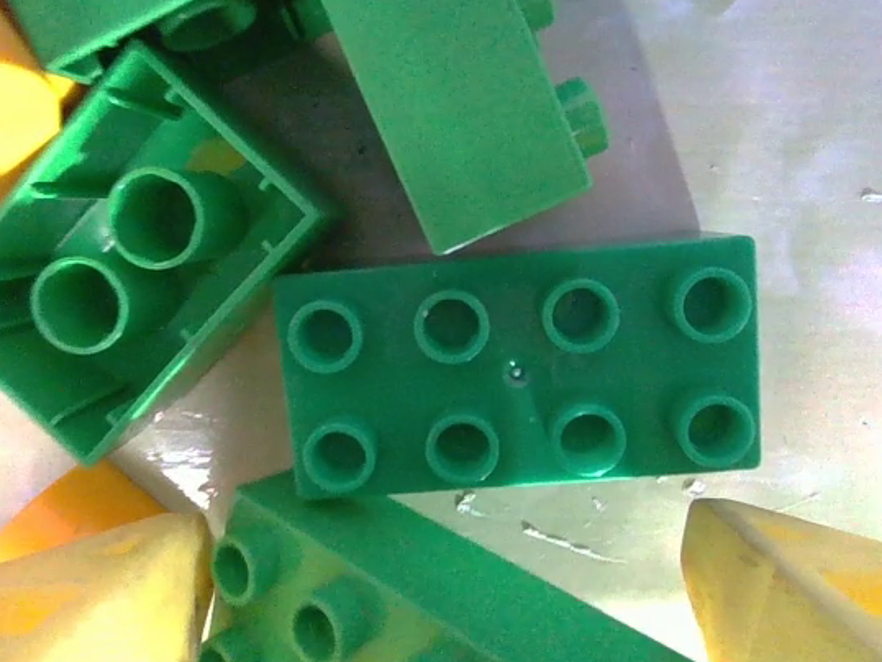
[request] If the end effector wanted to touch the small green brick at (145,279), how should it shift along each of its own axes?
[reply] Left by 4 cm, then up by 4 cm, then forward by 1 cm
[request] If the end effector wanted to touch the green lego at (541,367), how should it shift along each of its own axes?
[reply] Right by 1 cm, then up by 3 cm, then forward by 0 cm
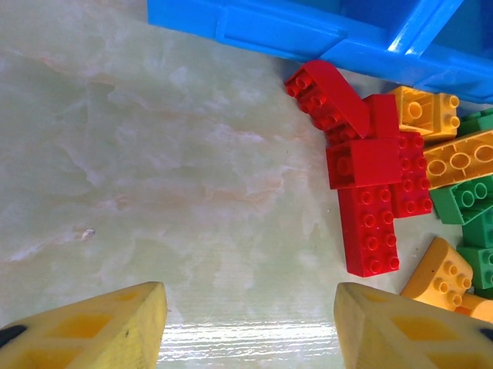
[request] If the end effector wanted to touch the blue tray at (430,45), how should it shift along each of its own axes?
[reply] Right by 12 cm, then up by 6 cm, then forward by 15 cm
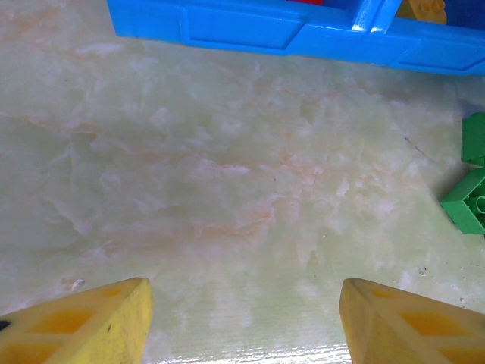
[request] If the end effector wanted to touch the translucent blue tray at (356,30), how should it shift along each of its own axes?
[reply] Right by 7 cm, then up by 6 cm, then forward by 14 cm
